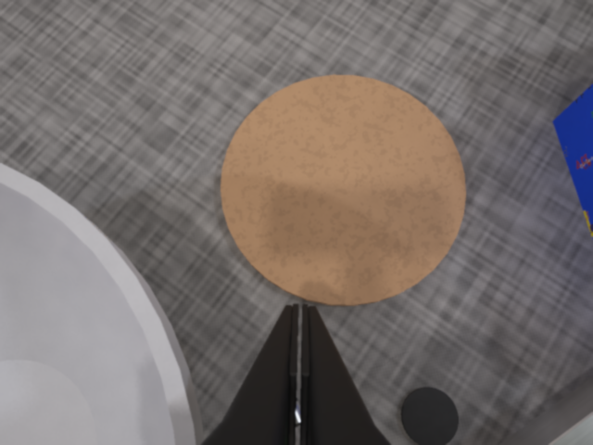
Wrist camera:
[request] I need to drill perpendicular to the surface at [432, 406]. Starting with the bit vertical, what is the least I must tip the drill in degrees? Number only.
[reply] 0
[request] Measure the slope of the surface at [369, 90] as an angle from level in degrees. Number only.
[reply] 0
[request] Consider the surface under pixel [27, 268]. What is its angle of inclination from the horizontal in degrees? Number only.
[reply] 50
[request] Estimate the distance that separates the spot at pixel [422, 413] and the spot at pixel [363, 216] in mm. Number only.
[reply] 76
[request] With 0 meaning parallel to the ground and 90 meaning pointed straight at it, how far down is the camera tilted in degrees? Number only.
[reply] 74
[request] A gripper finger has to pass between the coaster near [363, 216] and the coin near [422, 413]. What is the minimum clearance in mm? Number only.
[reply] 34
